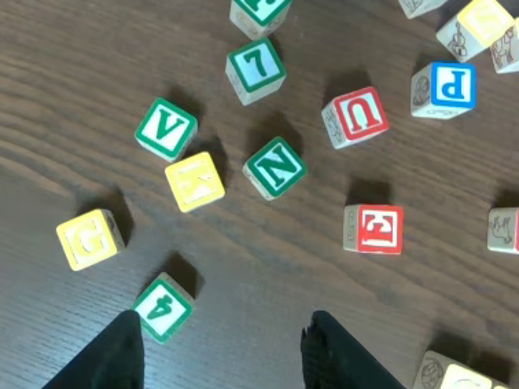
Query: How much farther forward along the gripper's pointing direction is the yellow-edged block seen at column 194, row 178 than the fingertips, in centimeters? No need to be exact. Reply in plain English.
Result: It's 18 centimeters.
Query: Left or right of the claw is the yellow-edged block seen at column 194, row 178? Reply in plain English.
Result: The answer is left.
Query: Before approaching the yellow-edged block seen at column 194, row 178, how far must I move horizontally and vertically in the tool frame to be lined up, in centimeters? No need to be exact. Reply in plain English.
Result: Shift 2 centimeters to the left and 5 centimeters down.
